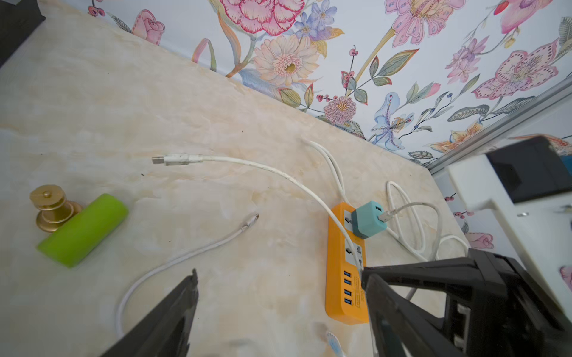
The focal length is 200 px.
**Question:** Is the orange power strip at 346,306 nearer the camera than the green cylinder at 70,243, or is it the reverse?
**Answer:** The green cylinder, I think.

**Question:** Would the teal charger block at 368,226 go between two walls 1.2 inches apart? Answer yes or no.
**Answer:** No

**Question:** Please report the distance between the lens and the teal charger block at 368,226.
**Answer:** 11.8 inches from the camera.

